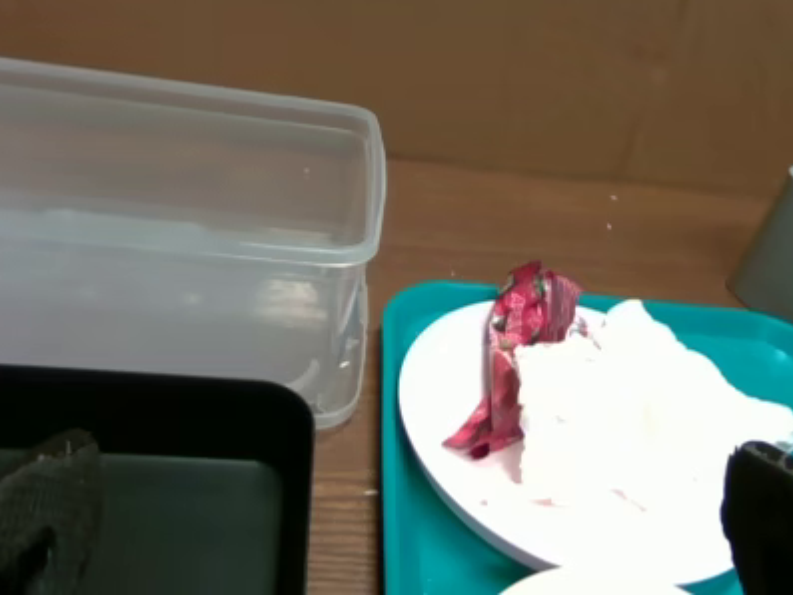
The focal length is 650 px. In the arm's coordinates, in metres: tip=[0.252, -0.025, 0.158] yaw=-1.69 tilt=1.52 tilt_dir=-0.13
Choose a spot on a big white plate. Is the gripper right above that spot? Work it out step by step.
Big white plate: at (670, 546)
Spot straight below the gripper: below the image
Gap right in the image ≈ 0.141 m
Gap up in the image ≈ 0.115 m
Image right, in the arm's axes = (cos(yaw), sin(yaw)) = (cos(-1.69), sin(-1.69)) = (-0.119, -0.993)
Image up, in the arm's axes = (-sin(yaw), cos(yaw)) = (0.993, -0.119)
Move = gap right · image right + gap up · image up = 0.141 · (-0.119, -0.993) + 0.115 · (0.993, -0.119) = (0.097, -0.154) m
Target = tip + move = (0.252, -0.025) + (0.097, -0.154) = (0.349, -0.179) m
Distance to move = √(0.097² + (-0.154)²) = 0.182 m
Lined up (within 0.02 m)? 0.182 ≥ 0.02, so no
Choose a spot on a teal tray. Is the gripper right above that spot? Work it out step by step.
Teal tray: at (782, 366)
Spot straight below the gripper: below the image
Gap right in the image ≈ 0.272 m
Gap up in the image ≈ 0.262 m
Image right, in the arm's axes = (cos(yaw), sin(yaw)) = (cos(-1.69), sin(-1.69)) = (-0.119, -0.993)
Image up, in the arm's axes = (-sin(yaw), cos(yaw)) = (0.993, -0.119)
Move = gap right · image right + gap up · image up = 0.272 · (-0.119, -0.993) + 0.262 · (0.993, -0.119) = (0.228, -0.301) m
Target = tip + move = (0.252, -0.025) + (0.228, -0.301) = (0.480, -0.326) m
Distance to move = √(0.228² + (-0.301)²) = 0.378 m
Lined up (within 0.02 m)? 0.378 ≥ 0.02, so no
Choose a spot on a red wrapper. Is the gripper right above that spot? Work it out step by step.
Red wrapper: at (532, 314)
Spot straight below the gripper: below the image
Gap right in the image ≈ 0.089 m
Gap up in the image ≈ 0.232 m
Image right, in the arm's axes = (cos(yaw), sin(yaw)) = (cos(-1.69), sin(-1.69)) = (-0.119, -0.993)
Image up, in the arm's axes = (-sin(yaw), cos(yaw)) = (0.993, -0.119)
Move = gap right · image right + gap up · image up = 0.089 · (-0.119, -0.993) + 0.232 · (0.993, -0.119) = (0.220, -0.116) m
Target = tip + move = (0.252, -0.025) + (0.220, -0.116) = (0.472, -0.141) m
Distance to move = √(0.220² + (-0.116)²) = 0.249 m
Lined up (within 0.02 m)? 0.249 ≥ 0.02, so no
